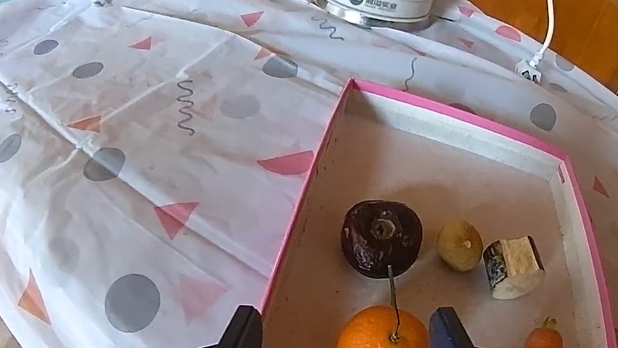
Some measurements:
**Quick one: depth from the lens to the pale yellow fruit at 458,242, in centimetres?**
About 19.9 centimetres

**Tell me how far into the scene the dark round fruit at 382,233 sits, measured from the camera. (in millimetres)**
About 189 millimetres

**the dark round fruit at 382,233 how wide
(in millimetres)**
About 41 millimetres

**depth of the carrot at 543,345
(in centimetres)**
About 17.1 centimetres

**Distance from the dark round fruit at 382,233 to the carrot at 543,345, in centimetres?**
About 10.5 centimetres

